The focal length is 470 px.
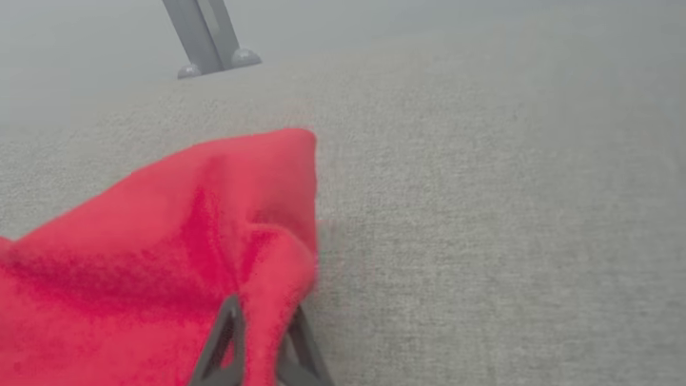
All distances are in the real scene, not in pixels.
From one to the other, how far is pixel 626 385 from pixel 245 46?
0.591m

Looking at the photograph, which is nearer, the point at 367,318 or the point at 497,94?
the point at 367,318

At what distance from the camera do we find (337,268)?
0.512 ft

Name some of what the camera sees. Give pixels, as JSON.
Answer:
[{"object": "red cloth", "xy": [26, 378]}]

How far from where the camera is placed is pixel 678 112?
18.9 centimetres

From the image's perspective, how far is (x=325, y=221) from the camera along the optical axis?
0.174 meters

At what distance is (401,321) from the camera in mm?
137

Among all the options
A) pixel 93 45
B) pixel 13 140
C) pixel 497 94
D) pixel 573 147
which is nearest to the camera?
pixel 573 147

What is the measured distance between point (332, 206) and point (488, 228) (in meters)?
0.054

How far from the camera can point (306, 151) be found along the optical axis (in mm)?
130

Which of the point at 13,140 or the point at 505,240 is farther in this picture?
the point at 13,140

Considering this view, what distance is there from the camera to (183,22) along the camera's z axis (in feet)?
1.958

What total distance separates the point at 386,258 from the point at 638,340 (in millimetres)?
68

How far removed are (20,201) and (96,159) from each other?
4.7cm

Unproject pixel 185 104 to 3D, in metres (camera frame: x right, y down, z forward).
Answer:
(-0.095, -0.054, 0.282)

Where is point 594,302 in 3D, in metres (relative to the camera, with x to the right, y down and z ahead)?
(0.066, 0.030, 0.134)

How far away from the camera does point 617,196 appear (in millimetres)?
162

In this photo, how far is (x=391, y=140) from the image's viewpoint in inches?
8.12
